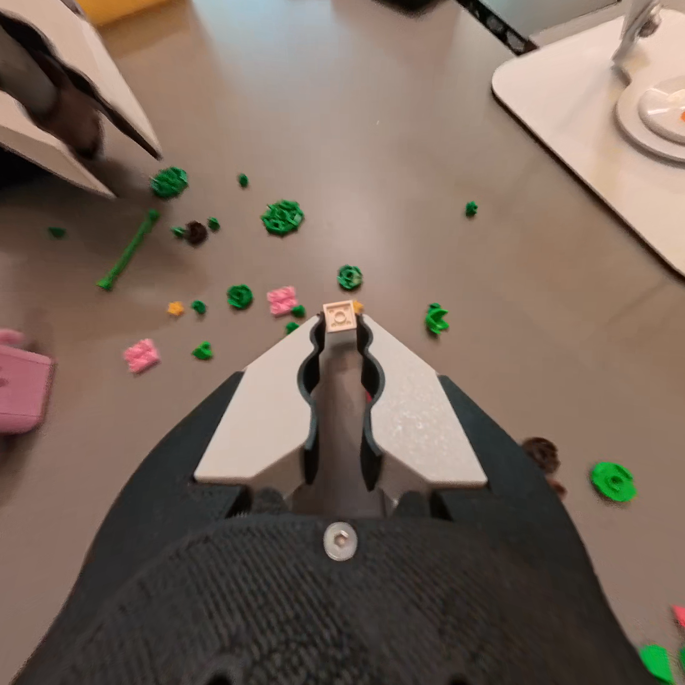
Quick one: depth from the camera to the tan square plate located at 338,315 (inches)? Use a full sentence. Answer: The tan square plate located at 338,315 appears at a camera distance of 6.1in.
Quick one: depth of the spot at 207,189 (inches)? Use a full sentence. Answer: The spot at 207,189 appears at a camera distance of 8.8in.
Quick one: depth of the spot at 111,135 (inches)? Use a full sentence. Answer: The spot at 111,135 appears at a camera distance of 10.1in.
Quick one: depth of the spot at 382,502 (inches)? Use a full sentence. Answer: The spot at 382,502 appears at a camera distance of 5.5in.
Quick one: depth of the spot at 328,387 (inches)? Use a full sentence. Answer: The spot at 328,387 appears at a camera distance of 6.3in.
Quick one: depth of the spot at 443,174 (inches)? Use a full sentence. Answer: The spot at 443,174 appears at a camera distance of 8.0in.
